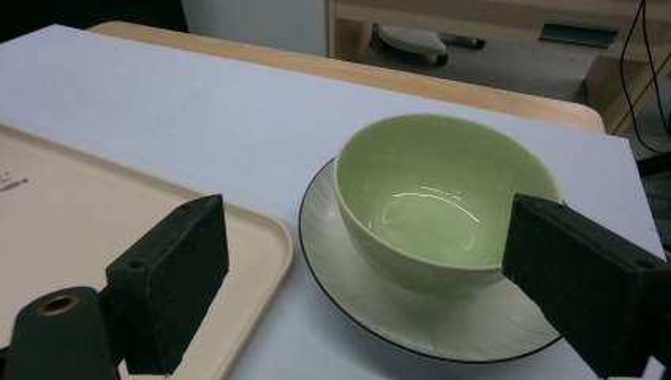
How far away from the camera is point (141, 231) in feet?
0.806

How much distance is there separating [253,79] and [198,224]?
371mm

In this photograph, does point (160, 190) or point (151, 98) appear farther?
point (151, 98)

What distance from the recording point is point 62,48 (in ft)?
1.594

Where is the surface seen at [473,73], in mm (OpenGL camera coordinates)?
(662, 555, -1617)

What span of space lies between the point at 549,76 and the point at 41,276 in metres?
1.926

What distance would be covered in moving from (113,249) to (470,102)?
38.9 cm

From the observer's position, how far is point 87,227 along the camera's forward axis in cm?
24.8

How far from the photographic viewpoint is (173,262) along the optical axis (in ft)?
0.224

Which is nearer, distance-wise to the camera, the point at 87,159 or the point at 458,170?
the point at 458,170

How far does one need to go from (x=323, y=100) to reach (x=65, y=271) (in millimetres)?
272

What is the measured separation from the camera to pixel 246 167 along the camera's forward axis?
298 millimetres

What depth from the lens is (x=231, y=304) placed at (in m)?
0.206

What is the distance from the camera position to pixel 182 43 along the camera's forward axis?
53.7 centimetres

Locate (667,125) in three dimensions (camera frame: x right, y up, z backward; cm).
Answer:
(119.9, 23.4, -123.1)

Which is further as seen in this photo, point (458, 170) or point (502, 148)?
point (458, 170)

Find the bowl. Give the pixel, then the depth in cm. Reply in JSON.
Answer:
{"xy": [442, 203], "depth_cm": 24.1}

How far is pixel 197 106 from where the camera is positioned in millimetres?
369
